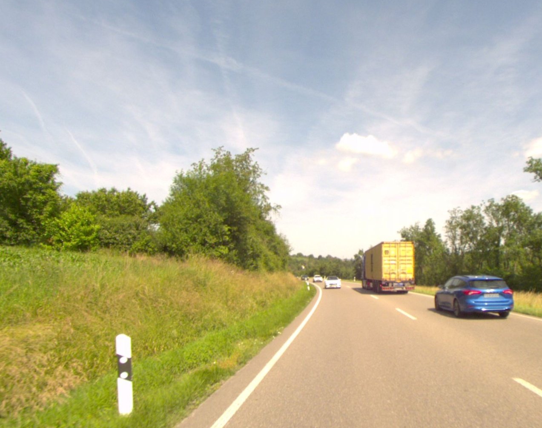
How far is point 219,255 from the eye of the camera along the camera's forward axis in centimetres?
2577

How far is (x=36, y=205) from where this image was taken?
2349 cm

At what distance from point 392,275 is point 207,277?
1348 centimetres

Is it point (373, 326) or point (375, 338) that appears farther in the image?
point (373, 326)

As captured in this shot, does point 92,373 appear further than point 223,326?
No

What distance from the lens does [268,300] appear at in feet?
64.5

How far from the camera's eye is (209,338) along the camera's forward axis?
10024 mm

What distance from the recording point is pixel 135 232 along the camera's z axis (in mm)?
26989

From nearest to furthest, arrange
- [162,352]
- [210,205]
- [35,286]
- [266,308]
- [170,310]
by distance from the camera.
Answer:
[162,352], [35,286], [170,310], [266,308], [210,205]

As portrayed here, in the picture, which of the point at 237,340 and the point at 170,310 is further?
the point at 170,310

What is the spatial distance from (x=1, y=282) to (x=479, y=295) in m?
11.9

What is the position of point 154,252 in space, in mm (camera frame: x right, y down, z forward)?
(-6729, 2511, 25339)

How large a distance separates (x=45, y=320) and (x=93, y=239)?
16.6m

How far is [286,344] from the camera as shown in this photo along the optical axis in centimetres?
932

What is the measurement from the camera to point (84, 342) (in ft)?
23.7

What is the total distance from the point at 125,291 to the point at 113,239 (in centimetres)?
1505

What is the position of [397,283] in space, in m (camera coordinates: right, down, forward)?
(9.36, 5.07, 27.12)

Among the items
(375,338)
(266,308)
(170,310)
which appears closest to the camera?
(375,338)

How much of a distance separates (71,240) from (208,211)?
7369 millimetres

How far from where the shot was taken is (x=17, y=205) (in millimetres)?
24319

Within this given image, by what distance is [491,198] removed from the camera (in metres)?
62.0

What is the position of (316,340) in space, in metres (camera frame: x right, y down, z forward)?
(1.20, 3.31, 9.80)

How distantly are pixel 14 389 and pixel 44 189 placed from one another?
20621mm
